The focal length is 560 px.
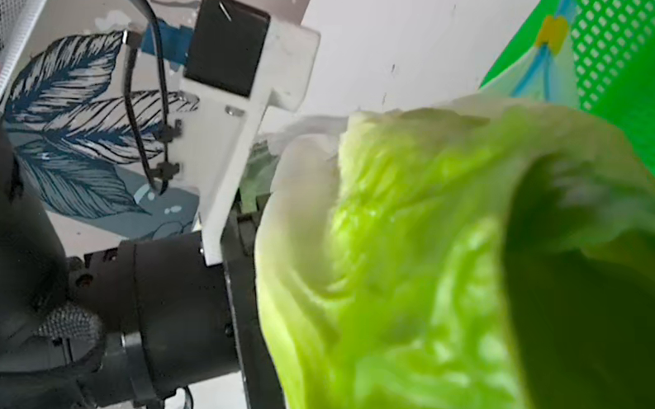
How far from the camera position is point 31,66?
2.267 feet

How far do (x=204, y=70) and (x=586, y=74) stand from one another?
0.317m

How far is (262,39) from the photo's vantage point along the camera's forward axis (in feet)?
0.666

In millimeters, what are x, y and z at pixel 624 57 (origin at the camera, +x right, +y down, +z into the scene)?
(223, -104, 405)

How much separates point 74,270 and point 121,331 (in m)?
0.029

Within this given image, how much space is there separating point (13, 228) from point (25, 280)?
0.059 ft

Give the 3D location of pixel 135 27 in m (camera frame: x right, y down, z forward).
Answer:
(-0.258, -0.225, 0.750)

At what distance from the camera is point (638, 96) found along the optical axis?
1.344ft

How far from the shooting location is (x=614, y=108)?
41.8cm

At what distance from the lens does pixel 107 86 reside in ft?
2.446

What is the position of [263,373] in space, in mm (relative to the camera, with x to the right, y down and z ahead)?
(-21, 53, 194)

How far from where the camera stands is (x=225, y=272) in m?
0.201

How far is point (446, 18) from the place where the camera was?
1.949ft

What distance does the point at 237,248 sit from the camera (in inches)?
7.95

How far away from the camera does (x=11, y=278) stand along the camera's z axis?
0.167 meters
